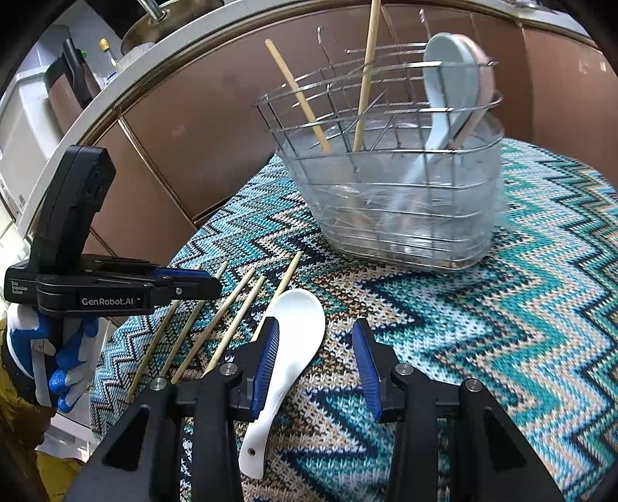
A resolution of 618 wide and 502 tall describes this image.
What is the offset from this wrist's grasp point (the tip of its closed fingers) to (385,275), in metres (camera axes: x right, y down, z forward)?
(0.049, -0.027, 0.035)

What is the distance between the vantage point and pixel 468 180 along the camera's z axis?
0.091 m

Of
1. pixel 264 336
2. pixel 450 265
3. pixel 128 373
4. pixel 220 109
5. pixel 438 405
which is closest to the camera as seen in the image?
pixel 438 405

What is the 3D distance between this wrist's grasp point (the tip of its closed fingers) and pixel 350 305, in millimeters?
40

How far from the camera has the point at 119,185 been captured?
1.190ft

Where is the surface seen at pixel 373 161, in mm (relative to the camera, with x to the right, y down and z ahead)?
(29, -50, 108)

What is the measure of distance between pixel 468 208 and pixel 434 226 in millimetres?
22

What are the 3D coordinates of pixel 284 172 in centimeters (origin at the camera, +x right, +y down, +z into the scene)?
(-4.7, -14.3, 35.3)

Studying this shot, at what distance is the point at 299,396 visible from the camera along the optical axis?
13.0 cm

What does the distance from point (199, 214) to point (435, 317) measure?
500mm

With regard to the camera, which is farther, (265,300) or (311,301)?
(265,300)

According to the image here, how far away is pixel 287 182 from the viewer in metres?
0.324

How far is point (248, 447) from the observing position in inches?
4.20

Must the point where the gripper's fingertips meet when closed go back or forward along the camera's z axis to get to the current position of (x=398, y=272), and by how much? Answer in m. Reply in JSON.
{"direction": "forward", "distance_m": 0.033}

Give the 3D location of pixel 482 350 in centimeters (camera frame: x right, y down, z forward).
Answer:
(9.6, 5.0, 10.5)

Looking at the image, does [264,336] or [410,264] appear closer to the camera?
[264,336]

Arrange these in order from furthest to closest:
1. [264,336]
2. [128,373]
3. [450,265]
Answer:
[128,373] → [450,265] → [264,336]

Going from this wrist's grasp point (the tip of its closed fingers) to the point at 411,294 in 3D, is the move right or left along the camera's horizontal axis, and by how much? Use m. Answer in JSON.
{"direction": "right", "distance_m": 0.063}

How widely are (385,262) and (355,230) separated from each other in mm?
33

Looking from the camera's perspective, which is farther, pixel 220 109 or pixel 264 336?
pixel 220 109

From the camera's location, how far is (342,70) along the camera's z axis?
13.72 inches

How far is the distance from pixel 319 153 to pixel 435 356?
0.133 meters

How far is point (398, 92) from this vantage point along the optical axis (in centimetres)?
39.6

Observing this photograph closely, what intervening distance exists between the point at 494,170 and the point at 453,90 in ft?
0.149

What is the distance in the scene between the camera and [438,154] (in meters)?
0.089

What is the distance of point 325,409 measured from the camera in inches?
4.69

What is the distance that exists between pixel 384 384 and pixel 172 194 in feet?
1.706
